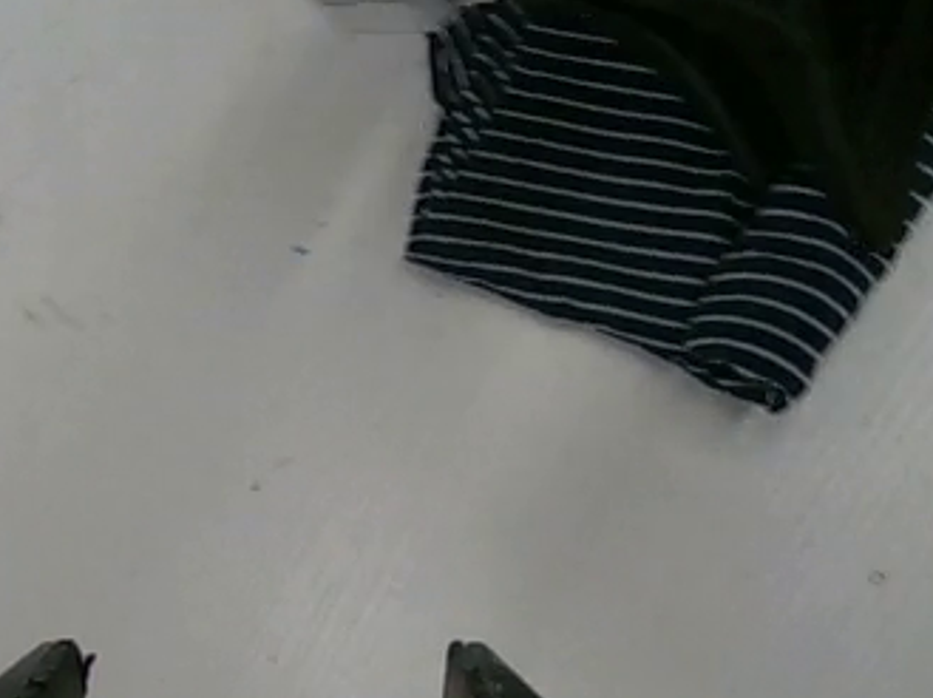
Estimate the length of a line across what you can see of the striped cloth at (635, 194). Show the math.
True span ≈ 13.6 cm
Edges: (439, 113), (866, 291)
Span in the image = √((866 - 439)² + (291 - 113)²) = 463 px
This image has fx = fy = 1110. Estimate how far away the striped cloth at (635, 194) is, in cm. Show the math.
Distance = focal length · true span / span in the image = 1110 · 13.6 / 463 = 32.6 cm
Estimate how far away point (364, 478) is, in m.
0.355
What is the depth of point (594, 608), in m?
0.340
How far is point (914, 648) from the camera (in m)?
0.321
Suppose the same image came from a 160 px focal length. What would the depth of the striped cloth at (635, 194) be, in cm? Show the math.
Distance = focal length · true span / span in the image = 160 · 13.6 / 463 = 4.7 cm
